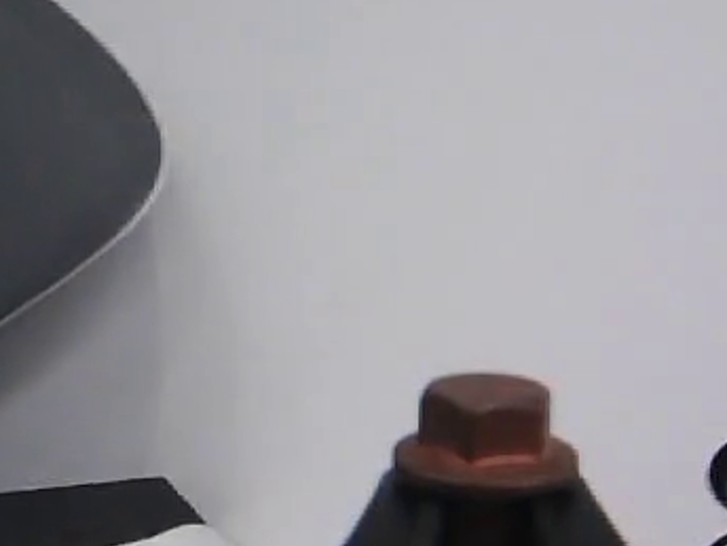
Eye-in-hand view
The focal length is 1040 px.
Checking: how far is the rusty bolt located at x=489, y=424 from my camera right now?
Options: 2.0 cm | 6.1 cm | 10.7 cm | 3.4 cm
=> 10.7 cm
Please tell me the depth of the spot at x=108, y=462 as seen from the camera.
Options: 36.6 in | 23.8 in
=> 36.6 in
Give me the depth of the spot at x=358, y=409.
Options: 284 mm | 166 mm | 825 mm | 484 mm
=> 825 mm
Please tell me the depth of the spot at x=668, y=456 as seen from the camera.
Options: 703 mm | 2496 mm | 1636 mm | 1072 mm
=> 703 mm
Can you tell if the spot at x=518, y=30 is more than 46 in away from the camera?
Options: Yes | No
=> No
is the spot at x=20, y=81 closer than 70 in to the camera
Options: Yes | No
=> Yes
